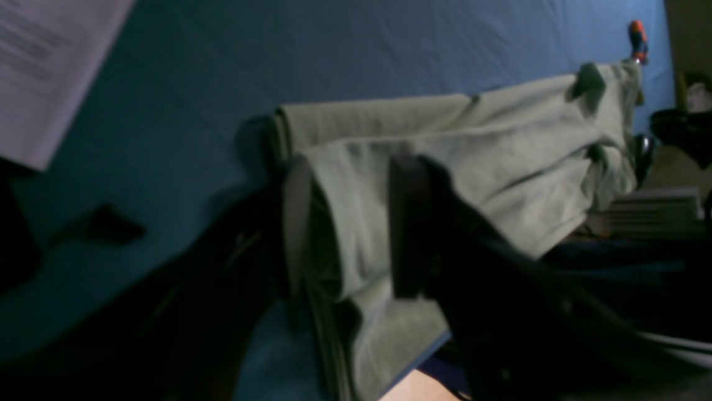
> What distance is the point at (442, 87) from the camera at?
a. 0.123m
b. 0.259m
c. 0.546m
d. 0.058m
b. 0.259m
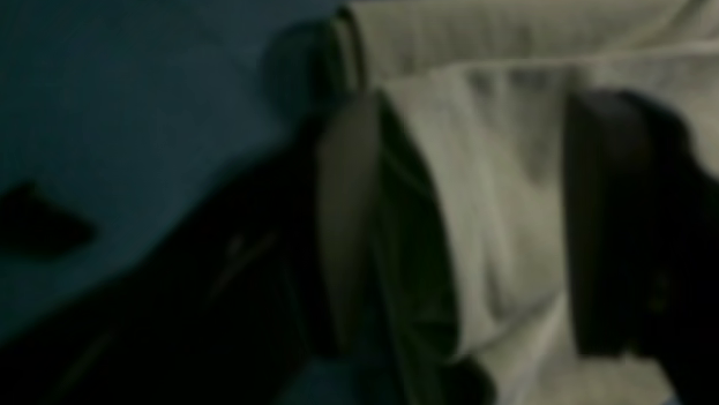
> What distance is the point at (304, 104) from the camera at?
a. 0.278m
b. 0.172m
b. 0.172m
